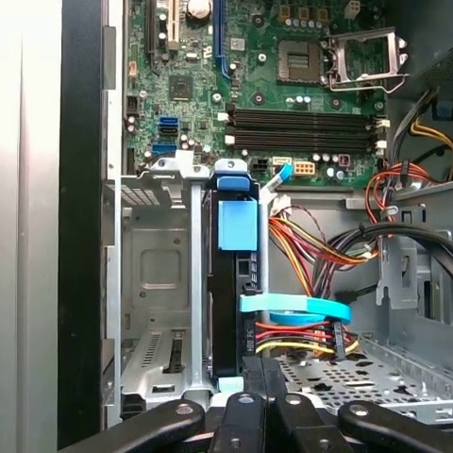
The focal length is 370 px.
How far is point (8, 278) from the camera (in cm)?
33.0
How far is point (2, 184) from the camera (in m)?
0.33
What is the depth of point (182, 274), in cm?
34.5
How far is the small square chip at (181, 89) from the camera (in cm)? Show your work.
Actual span ≈ 2.3 cm
Edges: (181, 75), (181, 100)
Span in the image = 100 - 75 = 25 px
Distance from the camera = focal length × actual span / span in the image = 370 × 2.3 / 25 = 34.0 cm
